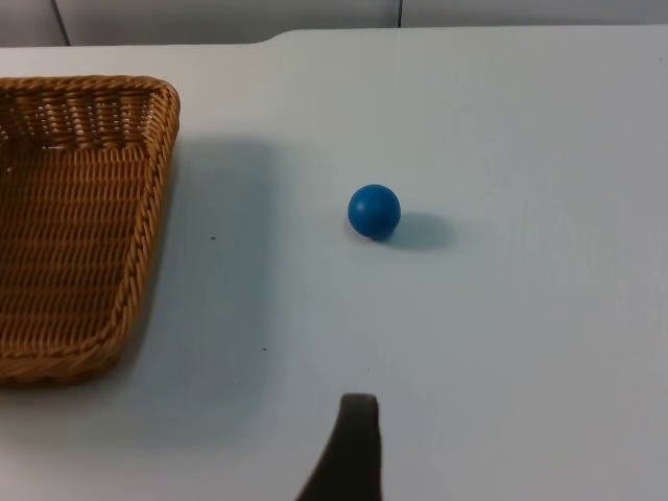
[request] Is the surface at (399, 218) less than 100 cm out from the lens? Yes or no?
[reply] yes
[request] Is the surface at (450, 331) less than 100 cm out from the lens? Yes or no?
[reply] yes
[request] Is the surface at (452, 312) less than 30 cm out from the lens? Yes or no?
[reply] no
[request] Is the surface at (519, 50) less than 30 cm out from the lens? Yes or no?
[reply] no
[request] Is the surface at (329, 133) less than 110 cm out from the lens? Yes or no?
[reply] yes
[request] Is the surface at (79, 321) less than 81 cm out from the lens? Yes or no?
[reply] yes
